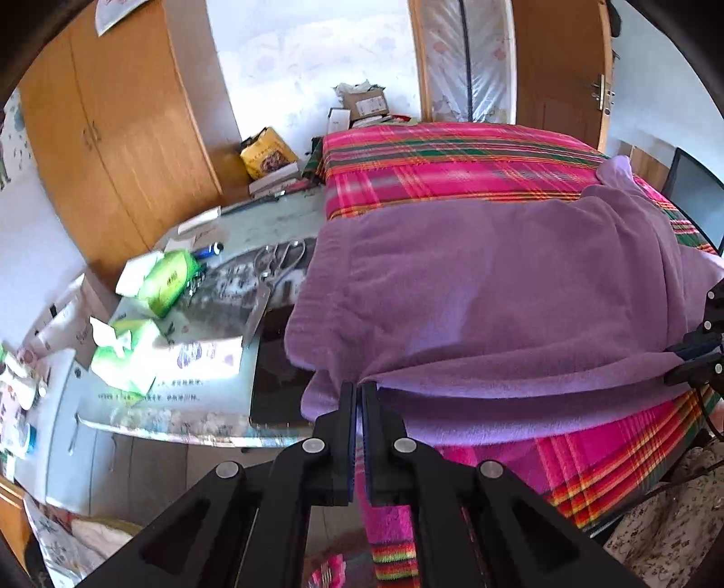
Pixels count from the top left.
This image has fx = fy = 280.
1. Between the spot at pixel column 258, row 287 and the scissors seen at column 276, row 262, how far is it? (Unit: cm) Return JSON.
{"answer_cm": 6.2}
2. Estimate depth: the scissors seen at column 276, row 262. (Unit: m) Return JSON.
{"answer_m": 0.436}
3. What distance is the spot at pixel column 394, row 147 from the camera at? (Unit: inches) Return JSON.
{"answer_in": 15.9}
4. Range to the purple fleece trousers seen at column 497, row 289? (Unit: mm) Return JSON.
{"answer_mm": 146}
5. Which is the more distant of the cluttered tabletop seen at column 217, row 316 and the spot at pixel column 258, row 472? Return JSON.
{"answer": "cluttered tabletop seen at column 217, row 316"}
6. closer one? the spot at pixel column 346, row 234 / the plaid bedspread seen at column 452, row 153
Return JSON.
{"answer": "spot at pixel column 346, row 234"}
